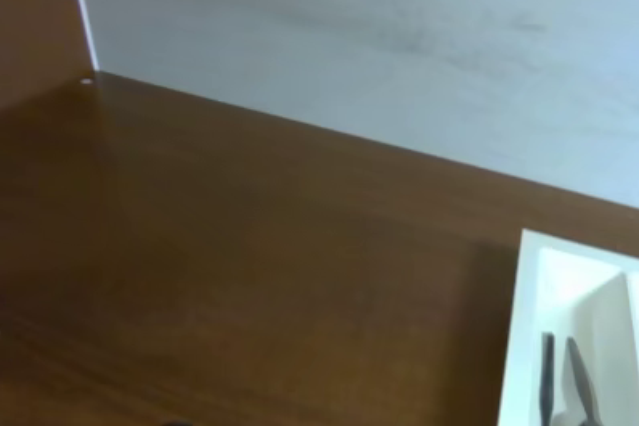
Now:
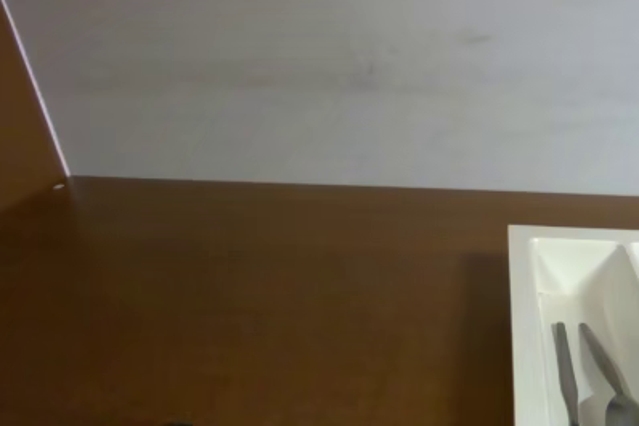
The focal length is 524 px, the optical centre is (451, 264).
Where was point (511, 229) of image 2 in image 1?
[525, 233]
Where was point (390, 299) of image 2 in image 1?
[398, 276]
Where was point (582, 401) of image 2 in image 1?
[555, 414]
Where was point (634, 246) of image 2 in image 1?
[635, 275]
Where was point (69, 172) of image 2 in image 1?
[98, 67]
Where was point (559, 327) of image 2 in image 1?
[549, 337]
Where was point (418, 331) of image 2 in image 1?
[419, 315]
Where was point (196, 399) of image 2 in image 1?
[209, 344]
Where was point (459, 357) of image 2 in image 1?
[454, 349]
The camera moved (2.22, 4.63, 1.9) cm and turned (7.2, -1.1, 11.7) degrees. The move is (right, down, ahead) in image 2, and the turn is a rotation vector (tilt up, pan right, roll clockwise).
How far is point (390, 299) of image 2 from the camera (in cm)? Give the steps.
Match in image 1: (398, 276)
Lens distortion: small
Without the rotation = (398, 276) rotated by (-7.2, 1.1, -11.7) degrees = (418, 352)
Parallax in y = 352 − 299 = 53 px
Pixels from centre = 352 − 264 = 88 px
Depth = (focal length × move down − pixels from centre × move ahead) / parallax = (524 × 4.63 − 88 × 1.9) / 53 = (2426.12 − 167.2) / 53 = 2258.92 / 53 = 42.6 cm
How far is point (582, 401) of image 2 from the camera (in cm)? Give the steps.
Match in image 1: (555, 414)
Lens distortion: small
Without the rotation = (555, 414) rotated by (-7.2, 1.1, -11.7) degrees = (607, 462)
Parallax in y = 462 − 401 = 61 px
Pixels from centre = 462 − 264 = 198 px
Depth = (focal length × move down − pixels from centre × move ahead) / parallax = (524 × 4.63 − 198 × 1.9) / 61 = (2426.12 − 376.2) / 61 = 2049.92 / 61 = 33.6 cm
